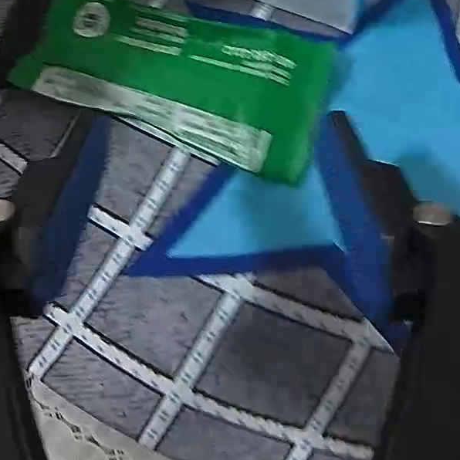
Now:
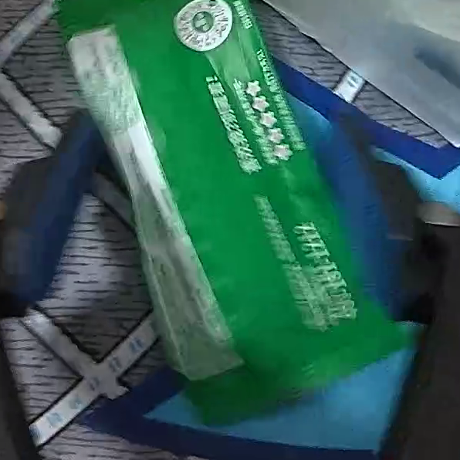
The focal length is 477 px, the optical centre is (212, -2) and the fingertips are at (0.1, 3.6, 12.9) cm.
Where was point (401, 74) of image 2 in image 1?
out of view
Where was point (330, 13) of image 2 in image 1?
out of view
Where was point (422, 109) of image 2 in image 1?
[314, 13]
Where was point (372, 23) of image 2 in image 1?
out of view
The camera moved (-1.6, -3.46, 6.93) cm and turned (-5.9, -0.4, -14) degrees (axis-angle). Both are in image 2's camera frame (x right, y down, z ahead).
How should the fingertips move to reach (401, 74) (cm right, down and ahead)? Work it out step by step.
Match in image 1: out of view, so can't triangulate
Estimated depth ≈ 11.4 cm
Right of the camera ≈ 4.8 cm
Down from the camera ≈ 1.9 cm
Offset = (right, down, depth) − fingertips = (4.8, 1.9, 11.4) − (0.1, 3.6, 12.9) = (4.7, -1.7, -1.5) cm
If I closed now, would that point be between the fingertips? no
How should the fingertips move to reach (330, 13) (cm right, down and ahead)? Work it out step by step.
Match in image 1: out of view, so can't triangulate
Estimated depth ≈ 12.0 cm
Right of the camera = (x − centre x) × depth ÷ focal length = (330 − 212) × 12.0 ÷ 477 = 3.0 cm
Down from the camera = (y − centre y) × depth ÷ focal length = (13 − (-2)) × 12.0 ÷ 477 = 0.4 cm
Offset = (right, down, depth) − fingertips = (3.0, 0.4, 12.0) − (0.1, 3.6, 12.9) = (2.9, -3.2, -0.9) cm
If I closed now, would that point be between the fingertips? no
